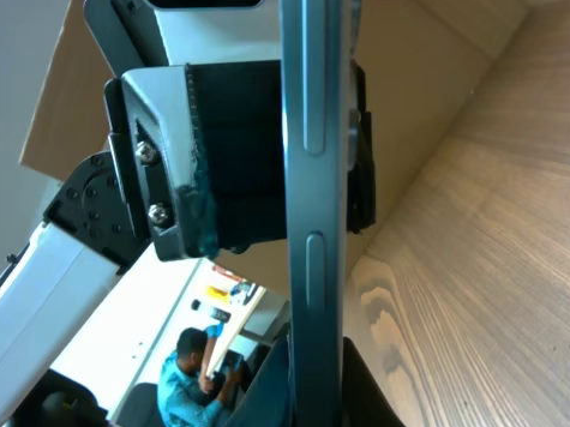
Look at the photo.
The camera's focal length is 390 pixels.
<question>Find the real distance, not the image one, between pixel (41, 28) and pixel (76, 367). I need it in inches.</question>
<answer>81.8 in</answer>
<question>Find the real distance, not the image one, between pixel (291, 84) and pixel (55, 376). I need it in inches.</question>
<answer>15.8 in</answer>
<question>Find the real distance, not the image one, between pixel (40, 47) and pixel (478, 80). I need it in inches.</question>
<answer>73.7 in</answer>
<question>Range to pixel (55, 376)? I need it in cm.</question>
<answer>35.9 cm</answer>
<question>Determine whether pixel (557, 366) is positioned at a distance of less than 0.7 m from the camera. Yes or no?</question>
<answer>yes</answer>
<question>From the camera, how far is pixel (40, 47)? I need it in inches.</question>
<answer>71.3 in</answer>
